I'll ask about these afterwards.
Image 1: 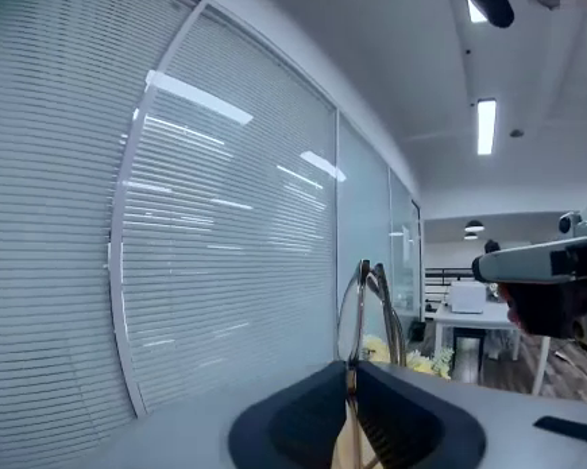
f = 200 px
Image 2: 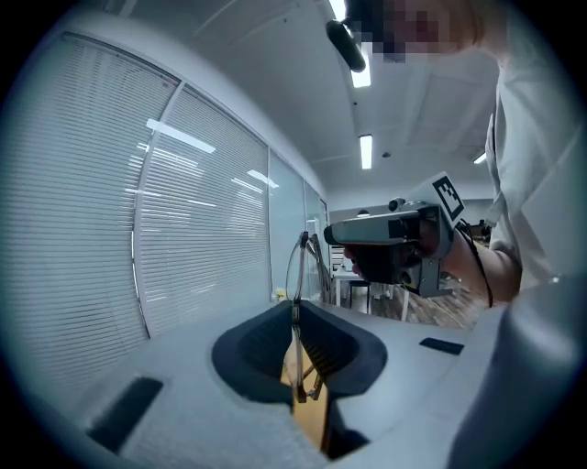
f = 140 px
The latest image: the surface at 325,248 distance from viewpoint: 357.6 centimeters.
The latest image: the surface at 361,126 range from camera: 229.3 centimeters.
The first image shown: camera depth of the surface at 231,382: 68.9 centimeters.
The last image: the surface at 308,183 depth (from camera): 270.7 centimeters.
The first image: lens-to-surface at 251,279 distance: 84.2 centimeters.
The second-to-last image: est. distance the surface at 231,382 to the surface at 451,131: 378.0 centimeters.
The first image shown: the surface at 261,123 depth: 95.4 centimeters.
